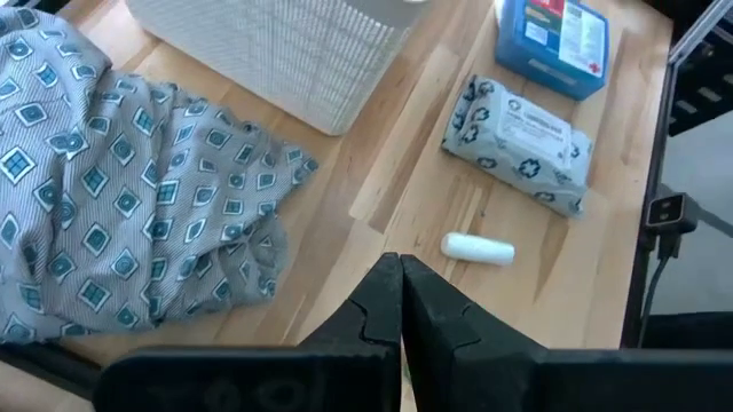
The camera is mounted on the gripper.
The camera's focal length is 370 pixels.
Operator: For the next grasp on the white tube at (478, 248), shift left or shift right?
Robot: Right.
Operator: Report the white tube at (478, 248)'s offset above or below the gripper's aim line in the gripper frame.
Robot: 4.8 inches down.
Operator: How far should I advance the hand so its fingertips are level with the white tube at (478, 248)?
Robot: ~10.4 inches.
